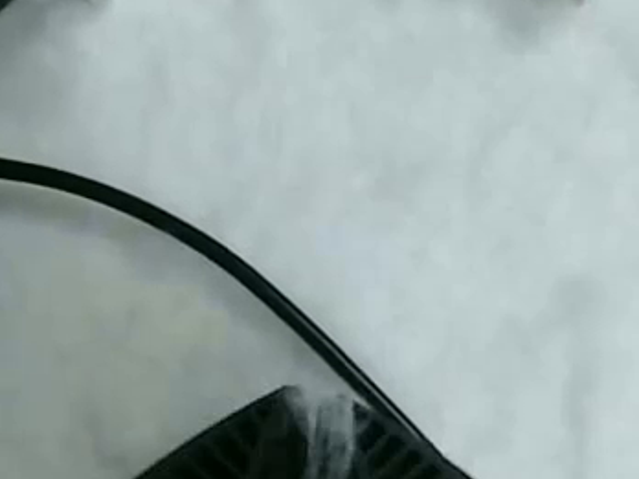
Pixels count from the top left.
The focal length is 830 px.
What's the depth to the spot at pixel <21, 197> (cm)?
Looks like 14.0 centimetres.
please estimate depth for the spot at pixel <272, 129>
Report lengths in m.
It's about 0.141 metres away.
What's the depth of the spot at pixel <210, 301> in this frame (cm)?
Depth: 13.6 centimetres.
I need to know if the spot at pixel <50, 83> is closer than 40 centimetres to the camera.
yes
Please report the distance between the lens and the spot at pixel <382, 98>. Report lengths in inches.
Somewhere near 5.6 inches.
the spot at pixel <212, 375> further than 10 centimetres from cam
yes
